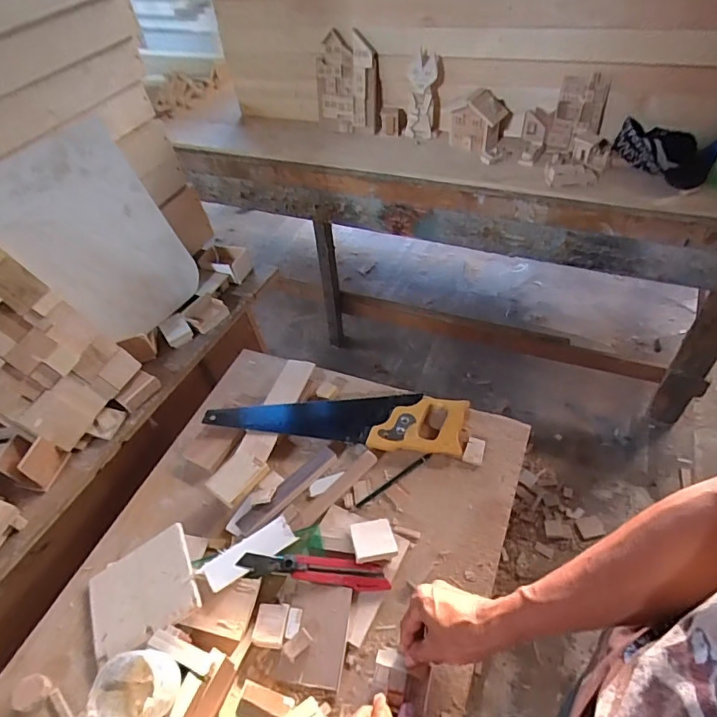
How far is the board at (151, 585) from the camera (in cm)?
62.8
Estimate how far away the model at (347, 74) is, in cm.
146.6
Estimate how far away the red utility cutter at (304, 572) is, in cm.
61.9
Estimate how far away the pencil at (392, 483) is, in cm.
70.8
